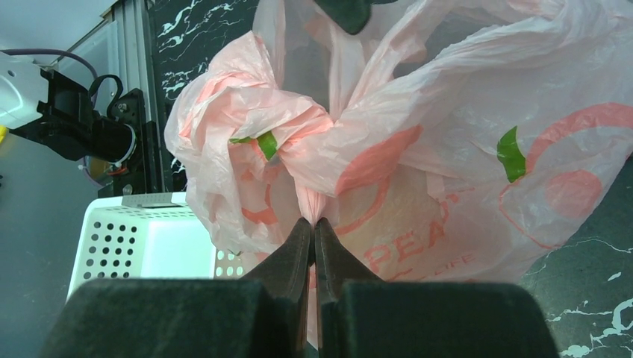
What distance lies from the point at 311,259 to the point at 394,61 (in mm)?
82

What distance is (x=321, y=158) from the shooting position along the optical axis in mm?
118

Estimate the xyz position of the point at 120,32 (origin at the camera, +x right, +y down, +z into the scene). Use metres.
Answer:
(-0.369, -0.282, 0.601)

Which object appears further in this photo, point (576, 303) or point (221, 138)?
point (576, 303)

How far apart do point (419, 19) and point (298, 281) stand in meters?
0.111

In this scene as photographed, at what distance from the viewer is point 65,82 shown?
396 millimetres

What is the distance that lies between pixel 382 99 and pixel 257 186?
2.42 inches

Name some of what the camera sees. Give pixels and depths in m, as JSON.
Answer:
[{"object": "knot", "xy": [298, 138], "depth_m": 0.122}]

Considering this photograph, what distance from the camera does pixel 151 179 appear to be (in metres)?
0.466

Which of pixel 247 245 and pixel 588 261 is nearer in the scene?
pixel 247 245

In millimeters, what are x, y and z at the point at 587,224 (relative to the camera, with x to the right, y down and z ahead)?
(209, 32, 247)

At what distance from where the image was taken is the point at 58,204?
559 mm

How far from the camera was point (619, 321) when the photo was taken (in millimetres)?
228

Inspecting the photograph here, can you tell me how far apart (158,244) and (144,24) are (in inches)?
16.00

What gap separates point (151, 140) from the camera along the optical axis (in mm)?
484

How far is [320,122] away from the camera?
0.122m

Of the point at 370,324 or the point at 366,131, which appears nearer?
the point at 370,324

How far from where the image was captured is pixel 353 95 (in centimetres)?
12.6
